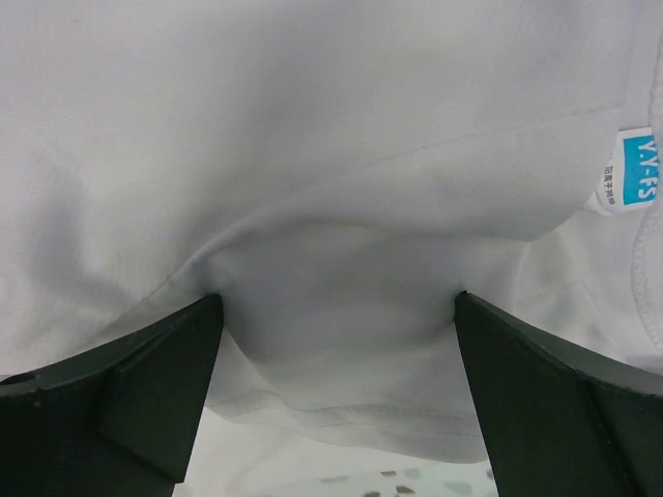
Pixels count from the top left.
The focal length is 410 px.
The distance between the lens and the spot at (564,161) is 12.4 cm.
A string stretched from the light-blue neck label at (633,178) to the spot at (442,110) would measure 6.6 cm.
The light-blue neck label at (633,178) is at a depth of 12.9 cm.
Between the spot at (363,437) and the spot at (442,110), the one that comes first in depth is the spot at (442,110).
The scene depth at the spot at (136,54) is 11.0 cm.
